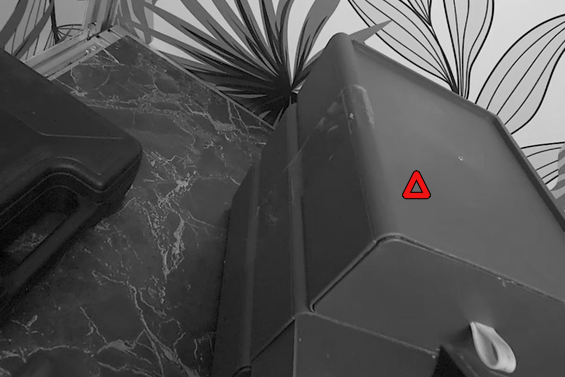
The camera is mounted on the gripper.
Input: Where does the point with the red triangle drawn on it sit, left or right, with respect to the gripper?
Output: right
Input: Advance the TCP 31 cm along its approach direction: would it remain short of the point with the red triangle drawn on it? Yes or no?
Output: No.
